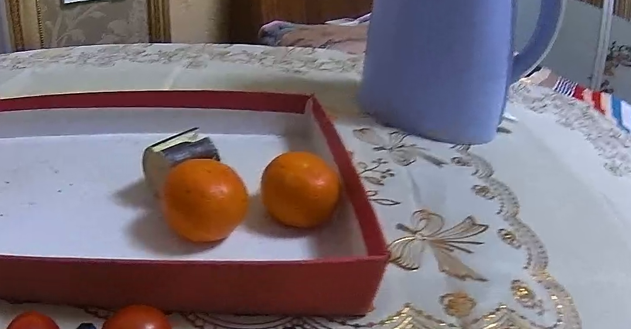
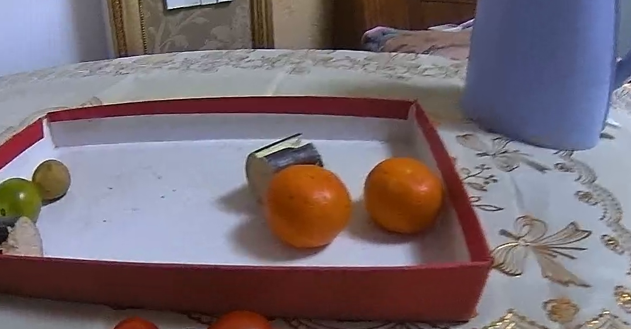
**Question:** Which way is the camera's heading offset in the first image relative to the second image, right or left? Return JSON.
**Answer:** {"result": "right"}

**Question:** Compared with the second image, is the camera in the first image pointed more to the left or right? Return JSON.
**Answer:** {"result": "right"}

